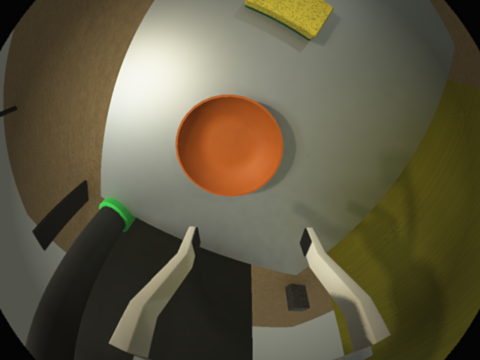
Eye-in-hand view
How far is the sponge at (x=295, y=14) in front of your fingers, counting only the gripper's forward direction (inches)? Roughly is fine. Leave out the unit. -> 4
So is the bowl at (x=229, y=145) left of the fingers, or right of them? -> left
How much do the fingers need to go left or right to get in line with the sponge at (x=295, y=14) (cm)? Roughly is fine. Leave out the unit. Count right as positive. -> 6
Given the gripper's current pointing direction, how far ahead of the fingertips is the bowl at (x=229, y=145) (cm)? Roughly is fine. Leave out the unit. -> 14
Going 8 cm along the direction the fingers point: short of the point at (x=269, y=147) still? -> Yes.
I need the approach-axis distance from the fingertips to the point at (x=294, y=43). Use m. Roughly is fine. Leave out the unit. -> 0.14
